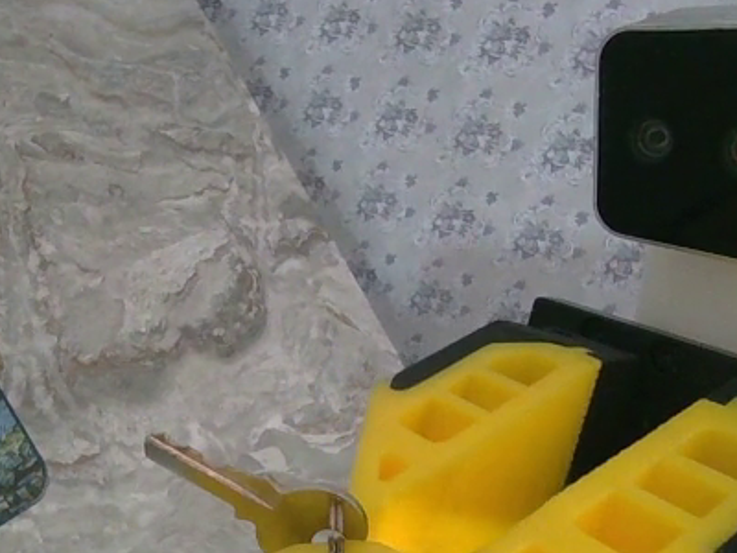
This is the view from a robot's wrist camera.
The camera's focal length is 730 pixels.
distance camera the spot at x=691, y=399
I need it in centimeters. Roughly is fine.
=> 14
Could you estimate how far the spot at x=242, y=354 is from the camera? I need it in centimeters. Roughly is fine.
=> 57
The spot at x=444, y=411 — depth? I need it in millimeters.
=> 123
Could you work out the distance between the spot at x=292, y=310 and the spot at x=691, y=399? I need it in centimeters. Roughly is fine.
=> 51
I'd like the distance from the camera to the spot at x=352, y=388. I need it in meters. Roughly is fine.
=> 0.65
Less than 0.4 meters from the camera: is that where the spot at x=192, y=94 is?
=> Nope.
